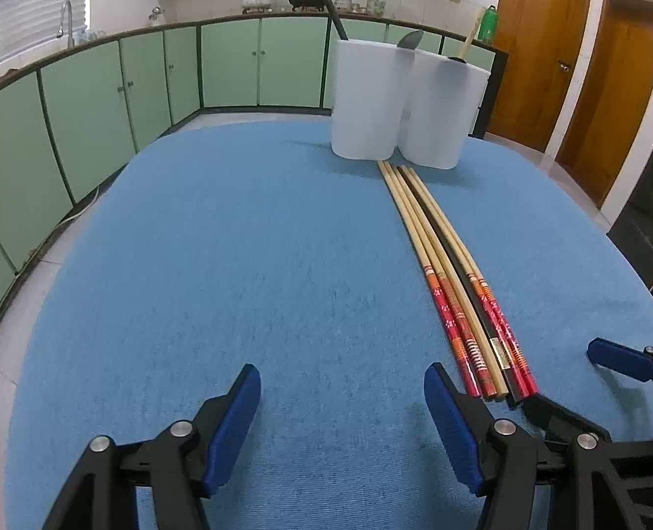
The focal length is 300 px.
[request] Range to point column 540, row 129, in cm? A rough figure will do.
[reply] Somewhere near 208cm.
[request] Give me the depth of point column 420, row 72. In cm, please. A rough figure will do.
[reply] Maybe 23cm.
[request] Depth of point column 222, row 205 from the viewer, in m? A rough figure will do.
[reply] It's about 0.22m away.
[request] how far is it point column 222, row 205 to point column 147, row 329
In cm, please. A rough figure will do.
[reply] Estimated: 12cm.
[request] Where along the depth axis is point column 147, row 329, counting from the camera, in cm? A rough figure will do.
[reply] 14cm, roughly.
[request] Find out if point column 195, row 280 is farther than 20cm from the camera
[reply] No
